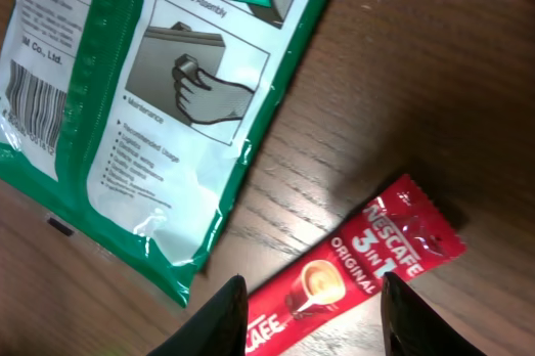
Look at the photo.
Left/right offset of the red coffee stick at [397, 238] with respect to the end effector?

Something like 3 centimeters to the right.

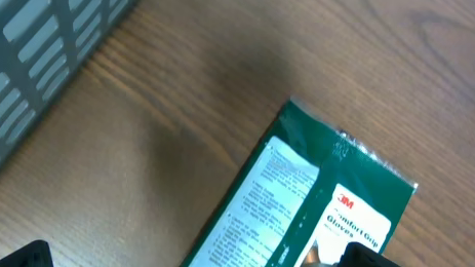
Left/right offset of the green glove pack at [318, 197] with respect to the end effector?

Something like 10 centimeters to the right.

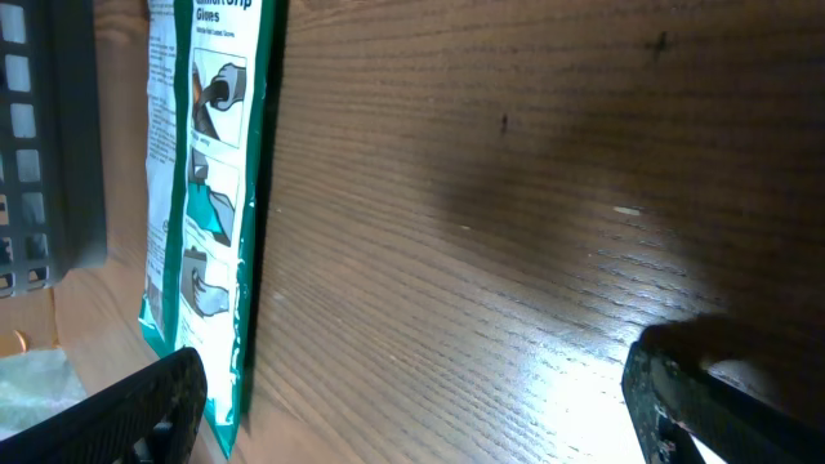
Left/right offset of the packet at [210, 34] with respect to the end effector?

Something like 9 centimeters to the left.

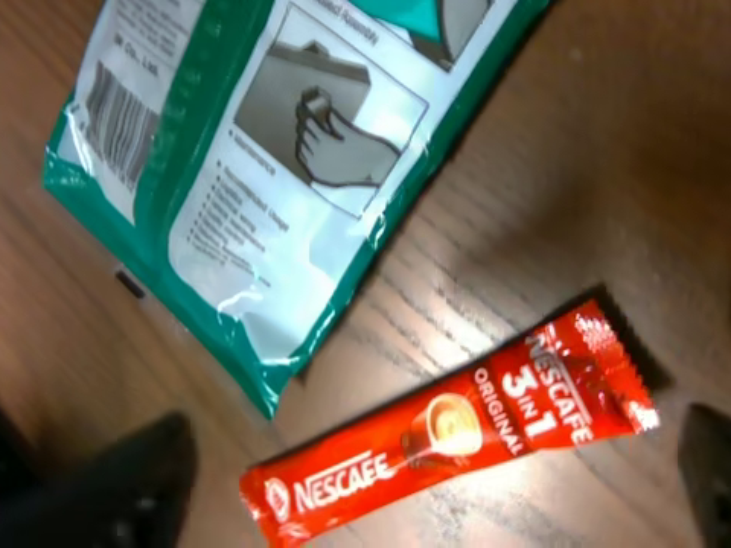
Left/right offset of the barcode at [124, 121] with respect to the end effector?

Something like 10 centimeters to the left.

